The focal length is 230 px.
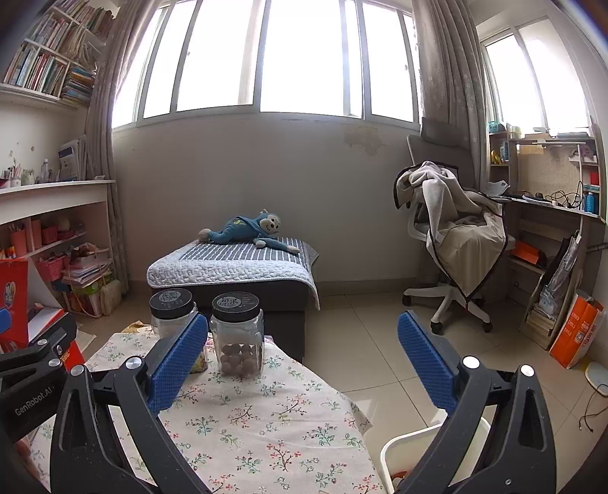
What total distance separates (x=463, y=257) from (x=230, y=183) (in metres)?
1.165

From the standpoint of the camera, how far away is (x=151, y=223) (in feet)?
3.814

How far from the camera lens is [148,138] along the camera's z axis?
1.040 m

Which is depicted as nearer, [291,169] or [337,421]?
[337,421]

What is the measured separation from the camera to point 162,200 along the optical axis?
1.144 m

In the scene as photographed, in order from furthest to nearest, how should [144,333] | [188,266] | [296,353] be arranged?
[296,353], [188,266], [144,333]

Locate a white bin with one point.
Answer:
(395, 448)

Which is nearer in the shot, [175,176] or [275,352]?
[275,352]

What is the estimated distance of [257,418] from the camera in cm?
31.7

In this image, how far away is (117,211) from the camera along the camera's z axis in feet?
3.488

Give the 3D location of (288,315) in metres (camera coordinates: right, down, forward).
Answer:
(-0.049, 0.212, 0.725)

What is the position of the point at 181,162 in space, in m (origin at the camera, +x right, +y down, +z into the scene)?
(-0.679, -0.479, 1.110)

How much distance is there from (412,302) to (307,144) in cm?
108.0

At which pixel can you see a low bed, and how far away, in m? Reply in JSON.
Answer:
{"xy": [236, 266], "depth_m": 0.712}

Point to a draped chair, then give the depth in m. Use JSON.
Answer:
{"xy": [460, 243], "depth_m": 0.792}

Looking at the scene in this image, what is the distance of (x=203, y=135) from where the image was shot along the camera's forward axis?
1.095 m

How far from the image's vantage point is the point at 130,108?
0.997 m

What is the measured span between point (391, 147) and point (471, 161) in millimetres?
560

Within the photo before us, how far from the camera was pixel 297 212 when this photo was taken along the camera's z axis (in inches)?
49.88

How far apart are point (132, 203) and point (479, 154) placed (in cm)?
215.7
